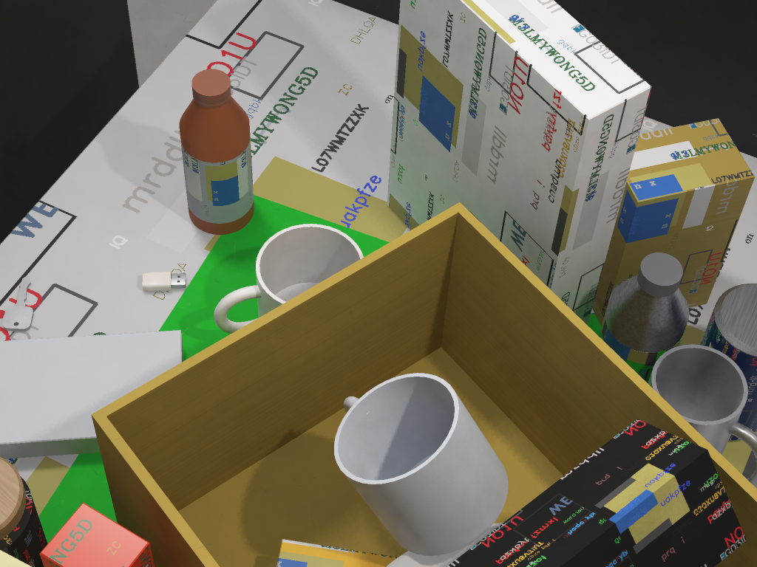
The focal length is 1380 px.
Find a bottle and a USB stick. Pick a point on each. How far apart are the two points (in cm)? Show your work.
Bottle: at (216, 156), depth: about 109.6 cm
USB stick: at (163, 281), depth: about 113.1 cm
Offset in the image plane: about 11.0 cm
Depth offset = 113.1 - 109.6 = 3.5 cm
Distance = sqrt(offset in the image plane^2 + depth offset^2) = sqrt(11.0^2 + 3.5^2) = 11.5 cm
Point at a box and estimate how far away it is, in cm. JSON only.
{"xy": [678, 208], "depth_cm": 102.4}
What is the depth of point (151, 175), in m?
1.213
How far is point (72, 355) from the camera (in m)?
1.065
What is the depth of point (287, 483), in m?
1.027
